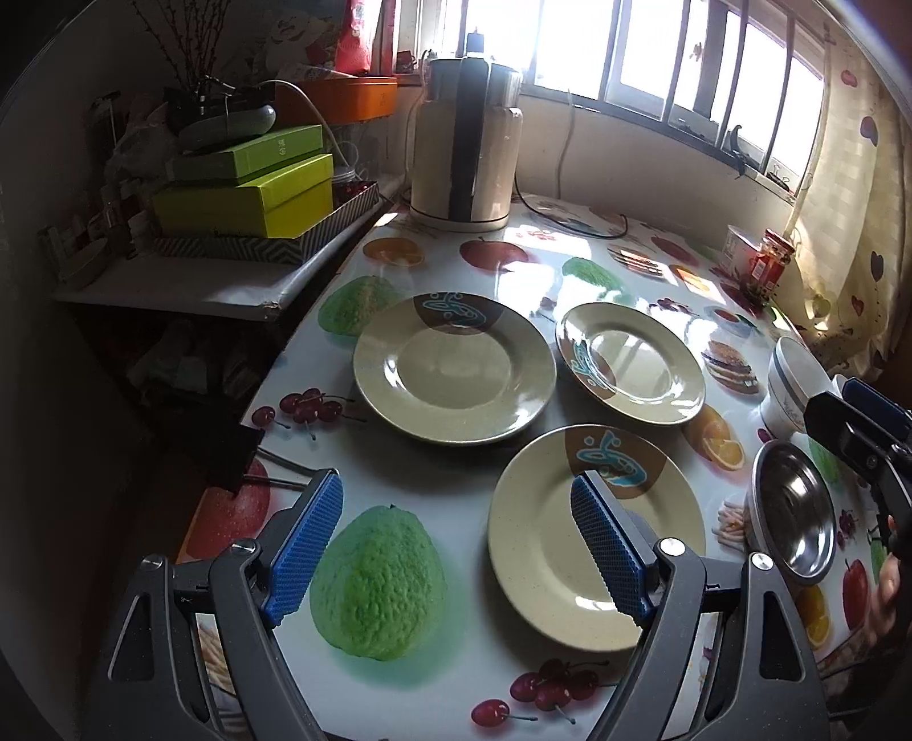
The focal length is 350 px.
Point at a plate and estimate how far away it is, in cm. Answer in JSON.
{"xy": [454, 369], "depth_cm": 26.1}
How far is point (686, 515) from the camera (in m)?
0.185
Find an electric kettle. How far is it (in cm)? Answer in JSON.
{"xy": [467, 124], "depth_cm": 28.4}
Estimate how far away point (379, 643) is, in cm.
14.1
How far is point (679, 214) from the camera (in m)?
0.578
